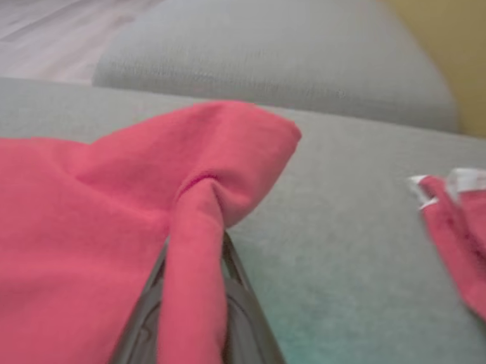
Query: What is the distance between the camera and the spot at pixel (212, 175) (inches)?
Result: 3.9 in.
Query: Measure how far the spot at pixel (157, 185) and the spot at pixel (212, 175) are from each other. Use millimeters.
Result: 28 mm.
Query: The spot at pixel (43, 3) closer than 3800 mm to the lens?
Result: Yes.
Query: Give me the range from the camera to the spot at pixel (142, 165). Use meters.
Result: 0.116 m.
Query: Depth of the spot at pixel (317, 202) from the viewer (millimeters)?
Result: 196 mm.
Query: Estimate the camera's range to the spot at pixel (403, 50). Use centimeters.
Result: 55.4 cm.
